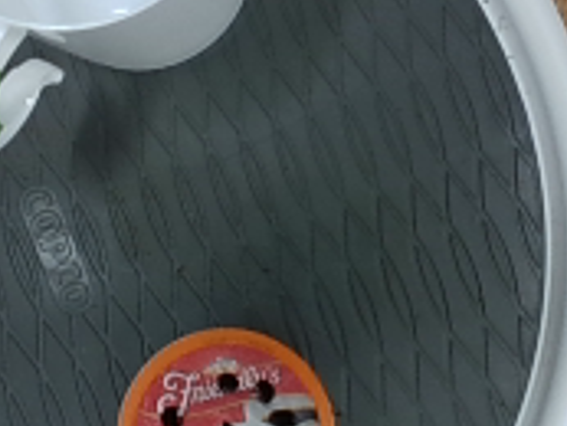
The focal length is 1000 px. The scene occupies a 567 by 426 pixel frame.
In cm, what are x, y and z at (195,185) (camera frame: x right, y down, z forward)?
(-2.5, -0.8, 28.2)

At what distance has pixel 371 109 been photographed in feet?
0.92

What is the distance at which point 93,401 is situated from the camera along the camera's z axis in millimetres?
280

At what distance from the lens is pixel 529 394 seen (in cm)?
27.2

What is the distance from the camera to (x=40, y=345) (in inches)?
11.08

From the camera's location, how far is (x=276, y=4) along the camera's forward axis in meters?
0.28

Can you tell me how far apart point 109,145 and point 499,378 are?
0.13 meters

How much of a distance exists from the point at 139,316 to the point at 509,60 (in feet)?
0.41

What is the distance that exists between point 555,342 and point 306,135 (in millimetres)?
89

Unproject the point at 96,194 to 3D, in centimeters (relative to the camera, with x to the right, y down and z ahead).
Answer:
(-5.2, -0.5, 28.3)

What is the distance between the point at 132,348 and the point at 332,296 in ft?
0.19

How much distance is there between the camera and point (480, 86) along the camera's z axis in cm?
27.8

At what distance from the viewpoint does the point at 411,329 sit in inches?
10.88

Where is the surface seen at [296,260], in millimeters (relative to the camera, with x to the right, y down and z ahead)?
(4, 13, 279)

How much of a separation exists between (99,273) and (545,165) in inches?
5.00

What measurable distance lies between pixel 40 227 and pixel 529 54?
5.61 inches

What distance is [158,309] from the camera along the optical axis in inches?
11.06

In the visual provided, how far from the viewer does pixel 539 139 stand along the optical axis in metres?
0.27
